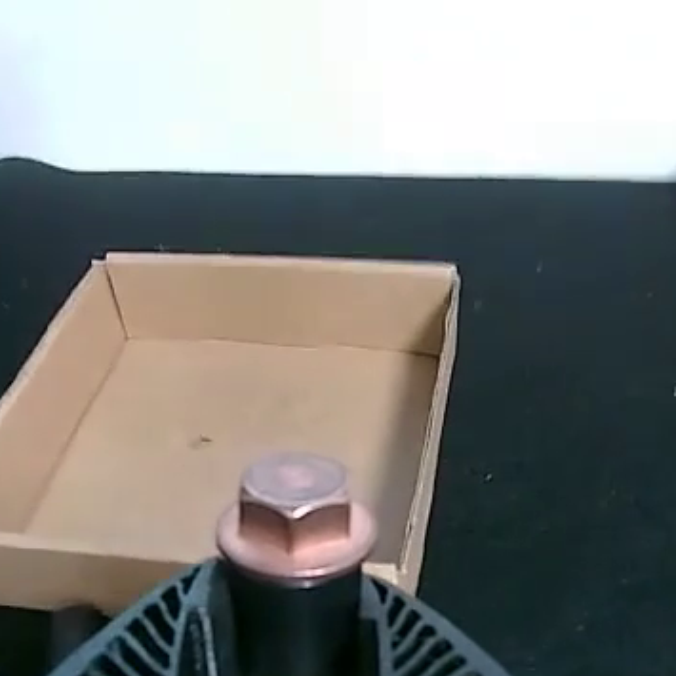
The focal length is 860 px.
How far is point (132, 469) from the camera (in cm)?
33.6
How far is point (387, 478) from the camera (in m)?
0.32
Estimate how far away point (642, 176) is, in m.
0.43
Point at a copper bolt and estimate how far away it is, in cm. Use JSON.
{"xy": [294, 524], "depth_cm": 11.2}
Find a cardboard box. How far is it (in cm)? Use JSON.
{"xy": [179, 366], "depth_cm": 37.3}
